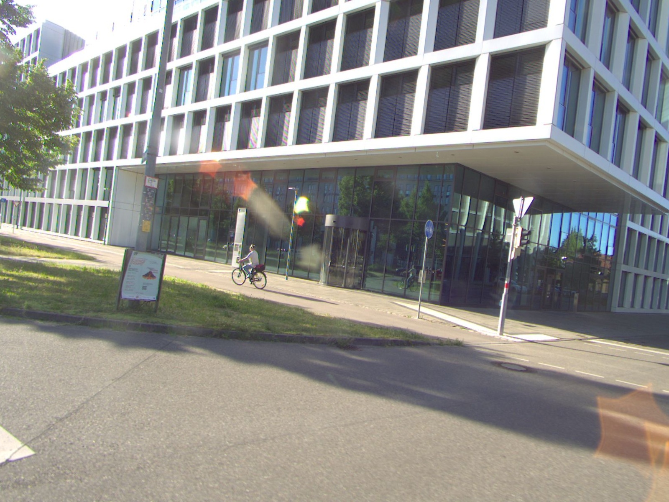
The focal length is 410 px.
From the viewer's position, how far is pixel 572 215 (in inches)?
1032

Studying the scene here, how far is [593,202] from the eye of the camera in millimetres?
23318

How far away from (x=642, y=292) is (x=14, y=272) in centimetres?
4270

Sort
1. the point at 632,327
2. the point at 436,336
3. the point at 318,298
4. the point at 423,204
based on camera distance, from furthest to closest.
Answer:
the point at 423,204 → the point at 632,327 → the point at 318,298 → the point at 436,336

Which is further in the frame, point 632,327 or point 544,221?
point 544,221

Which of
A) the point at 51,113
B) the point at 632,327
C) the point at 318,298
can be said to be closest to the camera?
the point at 318,298

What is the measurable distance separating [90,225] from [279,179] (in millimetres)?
23276

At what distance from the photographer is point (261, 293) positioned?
52.7 ft

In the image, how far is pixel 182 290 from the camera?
1247 centimetres

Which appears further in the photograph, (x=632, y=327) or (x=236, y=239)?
(x=236, y=239)

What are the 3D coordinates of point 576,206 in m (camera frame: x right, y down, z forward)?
(15.30, -2.70, 25.27)

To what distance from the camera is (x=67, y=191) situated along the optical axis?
43698mm

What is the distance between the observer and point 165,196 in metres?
39.9

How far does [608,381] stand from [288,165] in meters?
20.4

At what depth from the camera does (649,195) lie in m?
21.0

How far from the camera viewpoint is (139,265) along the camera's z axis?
25.5ft

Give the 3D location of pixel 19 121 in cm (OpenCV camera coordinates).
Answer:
(-1263, -501, 1758)

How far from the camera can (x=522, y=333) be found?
1332 cm

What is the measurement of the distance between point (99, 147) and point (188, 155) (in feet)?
51.7

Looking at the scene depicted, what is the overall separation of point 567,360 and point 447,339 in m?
2.79

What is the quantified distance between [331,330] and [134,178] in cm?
3460

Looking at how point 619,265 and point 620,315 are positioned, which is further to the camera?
point 619,265

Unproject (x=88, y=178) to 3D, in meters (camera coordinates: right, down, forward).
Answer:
(-22.79, -6.46, 40.03)
